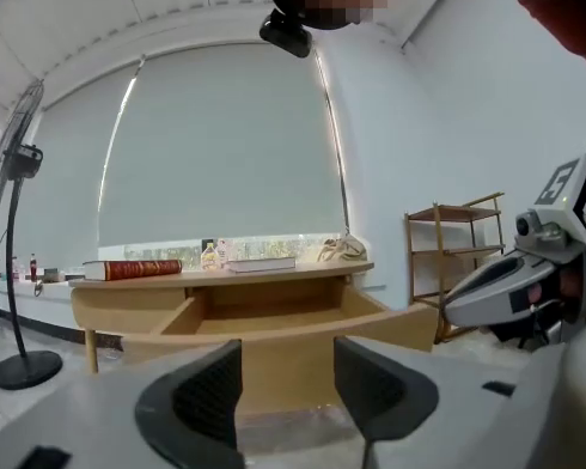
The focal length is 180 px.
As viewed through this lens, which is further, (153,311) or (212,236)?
(212,236)

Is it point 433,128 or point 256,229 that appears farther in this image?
point 433,128

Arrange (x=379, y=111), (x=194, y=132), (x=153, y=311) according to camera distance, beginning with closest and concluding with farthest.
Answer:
(x=153, y=311), (x=194, y=132), (x=379, y=111)

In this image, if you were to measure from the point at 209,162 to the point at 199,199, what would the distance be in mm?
249

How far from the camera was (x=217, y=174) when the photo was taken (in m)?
1.05

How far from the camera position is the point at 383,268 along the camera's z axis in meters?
1.10

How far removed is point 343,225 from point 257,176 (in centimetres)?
62.5

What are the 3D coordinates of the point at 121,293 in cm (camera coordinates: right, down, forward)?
(-39.5, 12.7, 30.2)

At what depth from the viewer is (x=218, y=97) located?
1088 millimetres

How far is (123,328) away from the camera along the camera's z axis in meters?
0.29

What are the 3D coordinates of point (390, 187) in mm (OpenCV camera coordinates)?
(657, -329, 1145)

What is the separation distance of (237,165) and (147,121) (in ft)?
2.50

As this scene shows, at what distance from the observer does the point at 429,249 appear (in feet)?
3.79

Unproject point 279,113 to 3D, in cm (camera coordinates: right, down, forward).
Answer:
(-8.9, -86.9, 117.8)

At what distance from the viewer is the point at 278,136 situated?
3.798 feet

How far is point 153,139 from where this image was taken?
96.1 cm

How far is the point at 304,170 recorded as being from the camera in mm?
1157

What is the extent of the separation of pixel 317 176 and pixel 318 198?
0.15m

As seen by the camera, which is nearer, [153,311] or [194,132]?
[153,311]

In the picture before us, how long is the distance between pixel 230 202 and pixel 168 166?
47.9 centimetres

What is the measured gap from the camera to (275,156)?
114.0 centimetres

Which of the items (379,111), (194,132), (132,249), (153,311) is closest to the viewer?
(153,311)

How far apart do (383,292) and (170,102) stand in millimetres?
1984
